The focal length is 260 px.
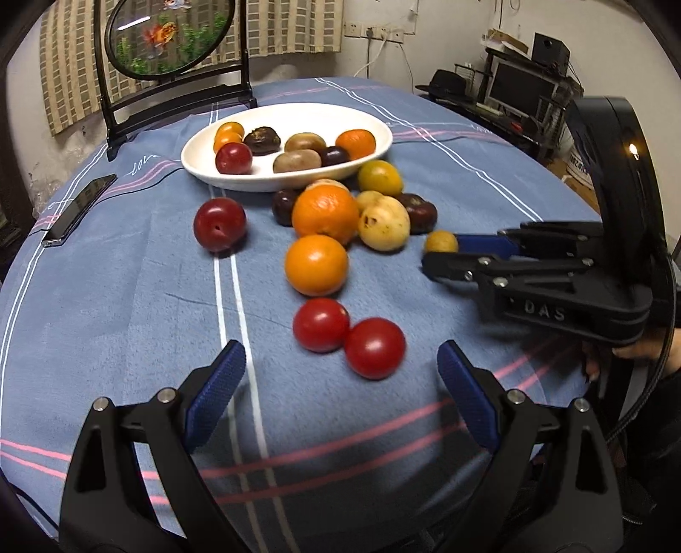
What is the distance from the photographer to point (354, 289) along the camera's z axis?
0.168 metres

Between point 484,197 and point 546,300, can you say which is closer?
point 546,300

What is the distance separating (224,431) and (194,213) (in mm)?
190

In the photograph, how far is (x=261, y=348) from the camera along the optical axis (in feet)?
0.452

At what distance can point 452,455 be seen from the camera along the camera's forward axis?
94mm

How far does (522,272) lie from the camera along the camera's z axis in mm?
106

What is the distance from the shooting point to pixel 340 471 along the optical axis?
90mm

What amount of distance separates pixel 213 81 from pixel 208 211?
1.159 m

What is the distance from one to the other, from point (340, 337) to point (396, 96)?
0.613m

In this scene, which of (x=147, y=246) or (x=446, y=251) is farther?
(x=147, y=246)

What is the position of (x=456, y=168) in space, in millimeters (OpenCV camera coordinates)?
(148, -129, 292)

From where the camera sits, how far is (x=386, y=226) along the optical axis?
0.173 m

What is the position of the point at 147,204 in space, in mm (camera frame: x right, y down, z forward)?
(-216, -73, 228)

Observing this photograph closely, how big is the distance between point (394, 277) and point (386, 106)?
1.442 feet

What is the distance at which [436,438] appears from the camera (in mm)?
101

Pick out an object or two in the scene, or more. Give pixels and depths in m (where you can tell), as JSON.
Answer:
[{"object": "black phone", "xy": [79, 209]}, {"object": "black stand", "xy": [179, 85]}, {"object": "red plum", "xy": [219, 224], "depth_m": 0.167}]

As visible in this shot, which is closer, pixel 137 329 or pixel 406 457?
pixel 406 457

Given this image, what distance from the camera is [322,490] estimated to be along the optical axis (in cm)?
8.3
